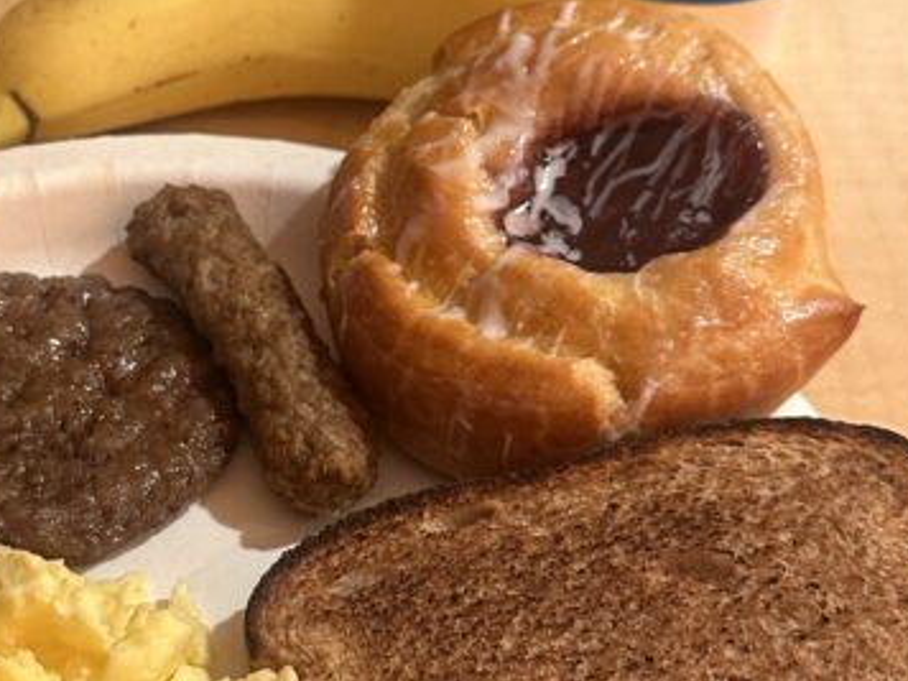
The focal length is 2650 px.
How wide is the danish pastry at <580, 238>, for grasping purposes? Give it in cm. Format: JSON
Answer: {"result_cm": 9.2}
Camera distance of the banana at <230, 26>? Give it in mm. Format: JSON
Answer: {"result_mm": 543}
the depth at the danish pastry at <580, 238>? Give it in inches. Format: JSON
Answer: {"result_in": 19.1}
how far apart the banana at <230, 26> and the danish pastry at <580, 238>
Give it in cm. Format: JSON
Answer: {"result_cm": 9.6}
